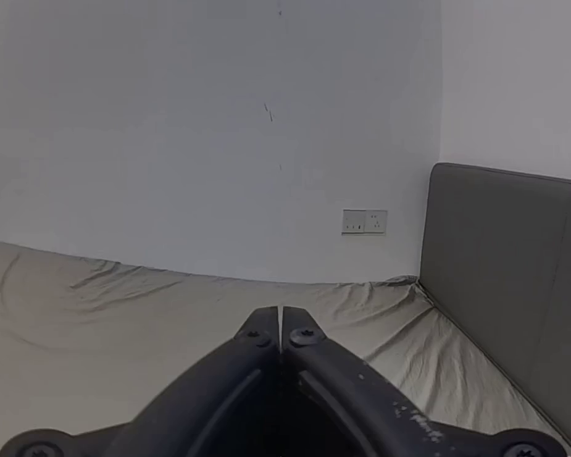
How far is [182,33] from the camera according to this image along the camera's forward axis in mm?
1158

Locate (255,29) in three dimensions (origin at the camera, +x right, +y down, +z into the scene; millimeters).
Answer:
(-116, -739, 1161)

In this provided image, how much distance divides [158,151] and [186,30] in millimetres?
485

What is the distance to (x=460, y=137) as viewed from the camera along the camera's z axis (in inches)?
44.38

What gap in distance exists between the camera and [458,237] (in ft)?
3.40

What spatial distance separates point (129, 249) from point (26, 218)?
0.55 m

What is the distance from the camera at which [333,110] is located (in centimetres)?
124.2

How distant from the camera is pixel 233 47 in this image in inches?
46.35

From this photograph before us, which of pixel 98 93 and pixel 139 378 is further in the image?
pixel 98 93

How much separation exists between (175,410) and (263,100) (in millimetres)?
1271

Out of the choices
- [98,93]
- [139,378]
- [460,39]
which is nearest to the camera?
[139,378]

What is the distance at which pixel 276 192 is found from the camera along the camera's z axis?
1313 millimetres

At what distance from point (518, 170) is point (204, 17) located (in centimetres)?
120.7

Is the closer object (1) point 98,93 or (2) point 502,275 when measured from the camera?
(2) point 502,275

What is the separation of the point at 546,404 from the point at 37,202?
186.2 cm

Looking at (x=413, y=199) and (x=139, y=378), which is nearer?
(x=139, y=378)

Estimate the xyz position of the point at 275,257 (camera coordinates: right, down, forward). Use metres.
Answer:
(-0.041, 0.113, 1.373)

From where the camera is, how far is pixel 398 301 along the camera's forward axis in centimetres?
122.3

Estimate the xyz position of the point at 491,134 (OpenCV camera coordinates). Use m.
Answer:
(0.639, -0.264, 0.932)

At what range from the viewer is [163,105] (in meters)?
1.23

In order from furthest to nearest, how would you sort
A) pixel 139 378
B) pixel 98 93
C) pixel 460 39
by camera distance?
pixel 98 93
pixel 460 39
pixel 139 378

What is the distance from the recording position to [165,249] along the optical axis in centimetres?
136.0

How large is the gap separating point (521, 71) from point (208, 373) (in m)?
1.03
